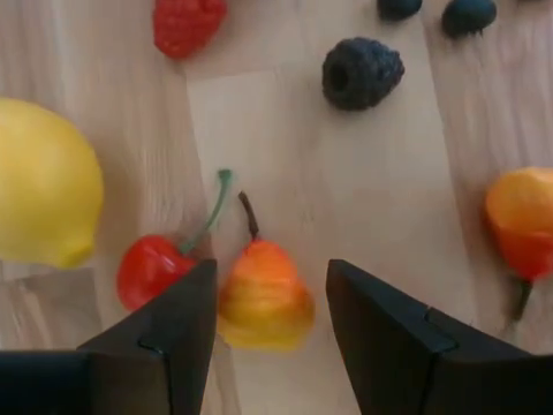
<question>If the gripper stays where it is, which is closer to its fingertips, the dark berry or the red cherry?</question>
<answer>the red cherry</answer>
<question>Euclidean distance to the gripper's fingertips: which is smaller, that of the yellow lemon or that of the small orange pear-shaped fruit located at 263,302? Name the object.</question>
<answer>the small orange pear-shaped fruit</answer>
